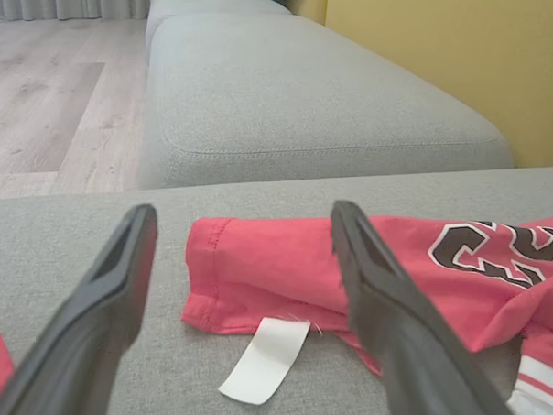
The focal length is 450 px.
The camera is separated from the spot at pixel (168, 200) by 0.41 m.
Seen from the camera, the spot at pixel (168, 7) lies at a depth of 1.66 m.
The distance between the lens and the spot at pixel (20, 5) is 3.12 m.
